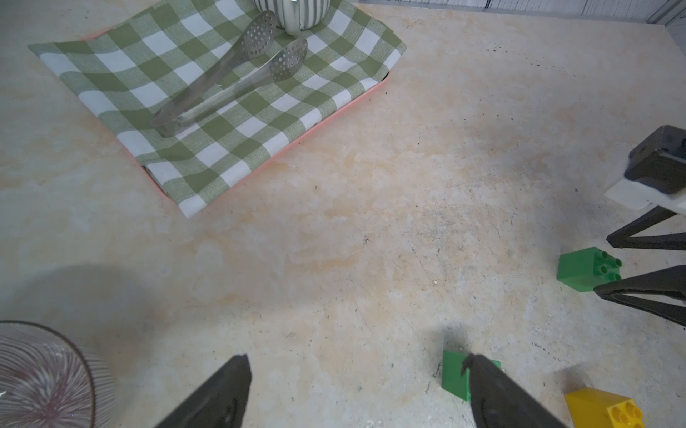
What's the approach-axis offset to the green lego brick at 586,269 from the fingertips? Reply in plain English.
Approximately 0.140 m.
how far left or right do the fingers have to go to be in line with the green lego brick at 586,269
Reply in plain English.
Best guess: 0.244 m to the right.
